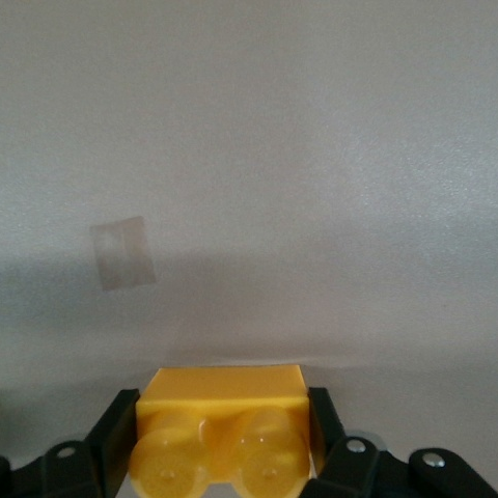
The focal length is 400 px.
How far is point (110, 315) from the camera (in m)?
0.175
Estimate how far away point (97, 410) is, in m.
0.176
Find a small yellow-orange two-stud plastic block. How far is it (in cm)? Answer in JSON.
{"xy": [213, 424], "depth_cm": 14.0}
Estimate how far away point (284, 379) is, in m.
0.158
